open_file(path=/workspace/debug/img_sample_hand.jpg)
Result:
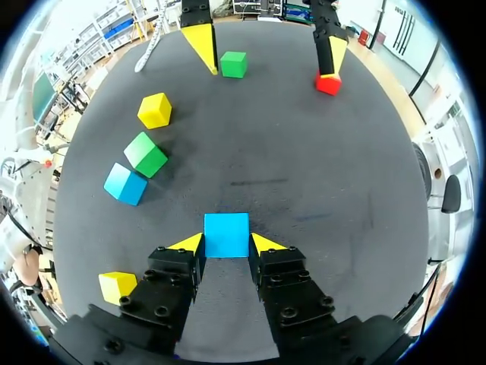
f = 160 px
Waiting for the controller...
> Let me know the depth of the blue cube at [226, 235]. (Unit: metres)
0.101 m
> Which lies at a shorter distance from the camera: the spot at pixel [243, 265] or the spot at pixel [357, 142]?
the spot at pixel [243, 265]
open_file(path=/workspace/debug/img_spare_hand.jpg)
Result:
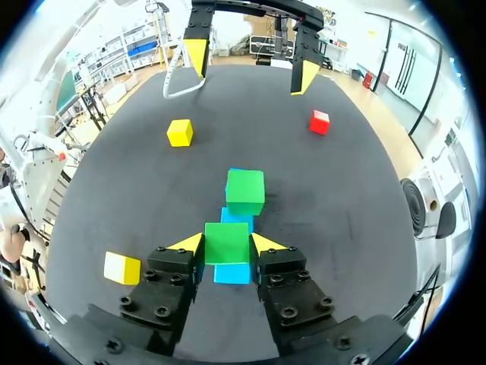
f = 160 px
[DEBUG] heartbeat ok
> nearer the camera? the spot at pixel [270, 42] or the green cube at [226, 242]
the green cube at [226, 242]
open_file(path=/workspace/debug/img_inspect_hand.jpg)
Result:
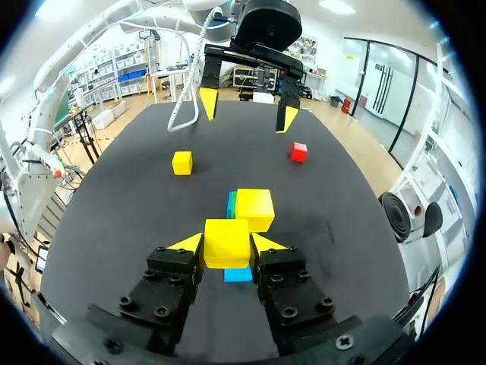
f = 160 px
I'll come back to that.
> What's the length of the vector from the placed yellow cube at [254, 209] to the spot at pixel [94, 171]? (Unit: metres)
0.368 m
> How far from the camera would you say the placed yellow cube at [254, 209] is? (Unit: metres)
0.129 m
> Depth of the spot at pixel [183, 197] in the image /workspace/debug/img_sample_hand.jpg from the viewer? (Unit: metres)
0.146 m
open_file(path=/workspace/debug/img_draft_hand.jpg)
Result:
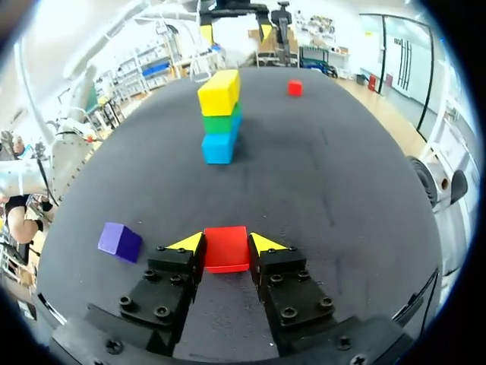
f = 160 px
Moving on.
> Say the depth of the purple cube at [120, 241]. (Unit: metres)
0.106 m
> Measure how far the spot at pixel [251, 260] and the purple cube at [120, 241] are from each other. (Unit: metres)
0.110 m
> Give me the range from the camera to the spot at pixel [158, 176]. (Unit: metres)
0.192 m
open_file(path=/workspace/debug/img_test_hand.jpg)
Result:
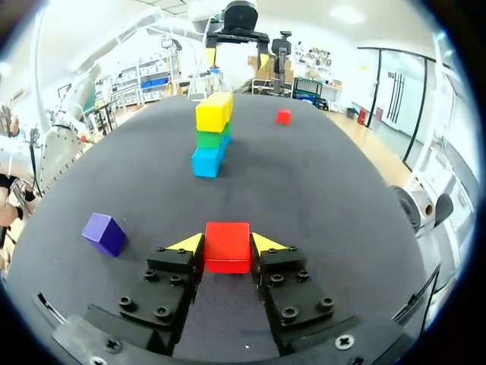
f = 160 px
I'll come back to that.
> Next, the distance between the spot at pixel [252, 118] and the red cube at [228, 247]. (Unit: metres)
0.358 m
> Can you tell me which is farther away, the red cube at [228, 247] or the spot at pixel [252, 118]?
the spot at pixel [252, 118]
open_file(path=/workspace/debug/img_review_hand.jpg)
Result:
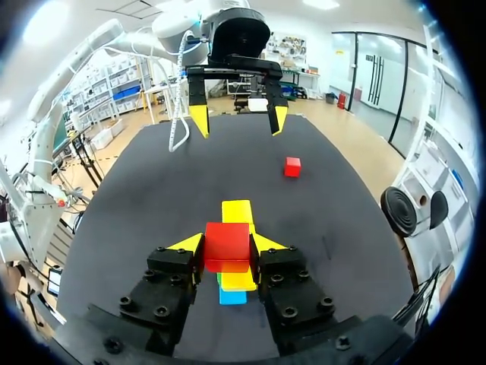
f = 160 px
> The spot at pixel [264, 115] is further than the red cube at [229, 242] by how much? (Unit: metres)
0.487 m
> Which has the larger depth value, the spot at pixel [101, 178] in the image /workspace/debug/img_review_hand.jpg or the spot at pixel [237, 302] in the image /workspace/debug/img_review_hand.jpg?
the spot at pixel [101, 178] in the image /workspace/debug/img_review_hand.jpg
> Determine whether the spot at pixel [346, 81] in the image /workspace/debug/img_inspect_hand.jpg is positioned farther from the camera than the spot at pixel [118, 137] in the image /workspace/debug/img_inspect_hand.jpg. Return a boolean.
true
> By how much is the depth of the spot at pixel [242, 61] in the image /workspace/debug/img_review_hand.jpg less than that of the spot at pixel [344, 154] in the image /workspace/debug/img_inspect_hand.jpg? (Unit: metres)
0.190 m
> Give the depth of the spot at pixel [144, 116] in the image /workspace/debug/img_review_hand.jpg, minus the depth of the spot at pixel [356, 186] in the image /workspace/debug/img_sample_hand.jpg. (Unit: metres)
2.966 m
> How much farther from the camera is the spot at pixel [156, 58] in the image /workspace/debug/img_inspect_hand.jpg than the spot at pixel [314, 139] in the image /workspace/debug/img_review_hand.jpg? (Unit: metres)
2.533 m
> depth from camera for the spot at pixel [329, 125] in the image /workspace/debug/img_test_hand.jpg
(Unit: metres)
0.396 m
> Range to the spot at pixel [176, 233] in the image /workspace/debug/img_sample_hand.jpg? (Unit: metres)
0.134 m
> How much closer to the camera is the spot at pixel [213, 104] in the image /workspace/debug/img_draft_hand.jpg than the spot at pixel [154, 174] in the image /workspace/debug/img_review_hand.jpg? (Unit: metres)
0.198 m
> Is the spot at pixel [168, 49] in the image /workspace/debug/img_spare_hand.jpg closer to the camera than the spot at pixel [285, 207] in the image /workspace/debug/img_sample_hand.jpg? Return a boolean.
false
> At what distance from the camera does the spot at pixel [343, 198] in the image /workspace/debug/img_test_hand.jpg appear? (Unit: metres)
0.173 m
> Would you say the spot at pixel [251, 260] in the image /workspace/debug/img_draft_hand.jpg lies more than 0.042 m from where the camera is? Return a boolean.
true
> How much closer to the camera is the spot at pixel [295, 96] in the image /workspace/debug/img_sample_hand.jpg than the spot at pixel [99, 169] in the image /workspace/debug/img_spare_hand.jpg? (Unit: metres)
0.040 m
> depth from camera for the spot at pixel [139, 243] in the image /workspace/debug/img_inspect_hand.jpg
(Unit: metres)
0.179 m
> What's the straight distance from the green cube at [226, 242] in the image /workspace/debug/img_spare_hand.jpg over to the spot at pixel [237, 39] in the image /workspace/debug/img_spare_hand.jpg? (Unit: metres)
4.184 m
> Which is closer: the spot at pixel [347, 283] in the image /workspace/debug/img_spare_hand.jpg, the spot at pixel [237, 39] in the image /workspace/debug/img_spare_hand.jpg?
the spot at pixel [347, 283] in the image /workspace/debug/img_spare_hand.jpg
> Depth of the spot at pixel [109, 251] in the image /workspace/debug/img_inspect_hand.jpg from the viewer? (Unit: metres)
0.160 m
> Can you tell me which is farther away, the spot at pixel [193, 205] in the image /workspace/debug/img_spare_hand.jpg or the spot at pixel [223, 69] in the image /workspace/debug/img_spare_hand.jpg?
the spot at pixel [223, 69] in the image /workspace/debug/img_spare_hand.jpg
